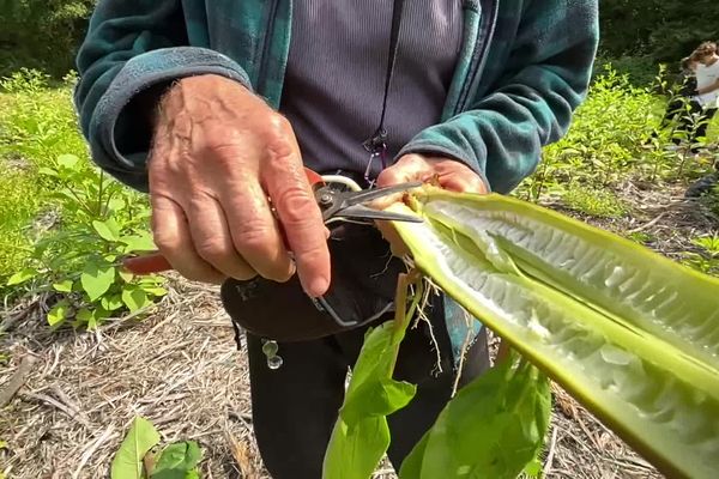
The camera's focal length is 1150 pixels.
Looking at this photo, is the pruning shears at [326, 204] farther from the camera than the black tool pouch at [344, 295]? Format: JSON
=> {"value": false}
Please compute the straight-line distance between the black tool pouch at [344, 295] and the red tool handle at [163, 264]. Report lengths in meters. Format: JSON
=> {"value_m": 0.196}
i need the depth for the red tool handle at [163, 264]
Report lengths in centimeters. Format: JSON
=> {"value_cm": 72.0}
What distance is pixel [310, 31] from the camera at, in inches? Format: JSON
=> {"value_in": 32.7}
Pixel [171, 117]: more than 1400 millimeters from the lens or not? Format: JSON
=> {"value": false}
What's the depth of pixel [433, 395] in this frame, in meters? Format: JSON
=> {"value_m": 0.984}
